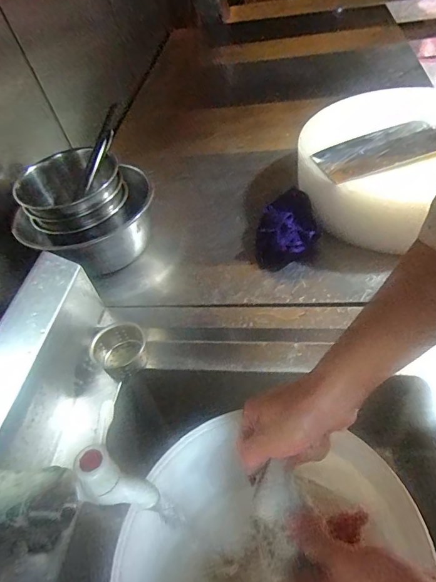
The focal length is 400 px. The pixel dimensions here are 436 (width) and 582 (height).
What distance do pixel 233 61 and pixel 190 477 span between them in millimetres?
1294

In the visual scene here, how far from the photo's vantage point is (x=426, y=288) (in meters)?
0.303

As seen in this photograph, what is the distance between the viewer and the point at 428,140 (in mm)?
621

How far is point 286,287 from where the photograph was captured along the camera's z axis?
0.596m

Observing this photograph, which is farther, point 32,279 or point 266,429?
point 32,279

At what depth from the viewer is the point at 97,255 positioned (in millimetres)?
636

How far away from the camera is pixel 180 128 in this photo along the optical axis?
0.975 metres

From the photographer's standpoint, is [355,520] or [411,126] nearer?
[355,520]

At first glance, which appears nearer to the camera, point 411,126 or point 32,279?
point 32,279

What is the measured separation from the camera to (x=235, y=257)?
25.99 inches

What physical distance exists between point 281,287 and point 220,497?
0.999ft

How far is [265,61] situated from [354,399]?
4.339ft

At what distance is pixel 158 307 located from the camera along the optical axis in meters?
0.612

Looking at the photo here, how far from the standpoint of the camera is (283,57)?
52.88 inches

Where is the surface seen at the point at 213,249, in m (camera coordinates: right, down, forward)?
(-0.006, -0.073, 0.685)

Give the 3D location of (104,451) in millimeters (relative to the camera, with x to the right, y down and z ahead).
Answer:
(-80, 114, 290)

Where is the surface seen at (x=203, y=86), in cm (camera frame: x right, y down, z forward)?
(-4.5, -67.3, 129.2)

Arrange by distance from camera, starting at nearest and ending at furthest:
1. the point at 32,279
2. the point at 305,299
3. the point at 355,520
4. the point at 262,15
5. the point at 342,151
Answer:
the point at 355,520, the point at 32,279, the point at 305,299, the point at 342,151, the point at 262,15

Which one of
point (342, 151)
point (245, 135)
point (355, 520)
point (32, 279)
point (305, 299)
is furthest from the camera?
point (245, 135)

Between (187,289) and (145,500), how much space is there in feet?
1.167

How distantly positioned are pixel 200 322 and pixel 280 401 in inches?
10.60

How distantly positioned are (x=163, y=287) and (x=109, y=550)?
35.2cm

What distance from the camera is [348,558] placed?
0.262 metres
